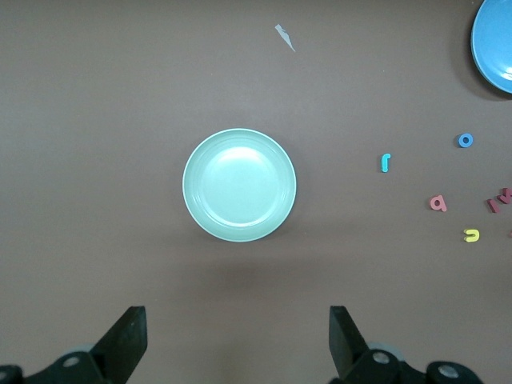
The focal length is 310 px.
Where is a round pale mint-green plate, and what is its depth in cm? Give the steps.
Location: (238, 175)
Endpoints: (182, 184), (295, 184)
Size in the image = 295 − 182 = 113 px
Actual size ≈ 19.6 cm
Distance = focal length × actual size ÷ size in the image = 310 × 19.6 ÷ 113 = 53.8 cm
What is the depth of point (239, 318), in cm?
58.9
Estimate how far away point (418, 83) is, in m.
0.544
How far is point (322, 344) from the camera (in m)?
0.595
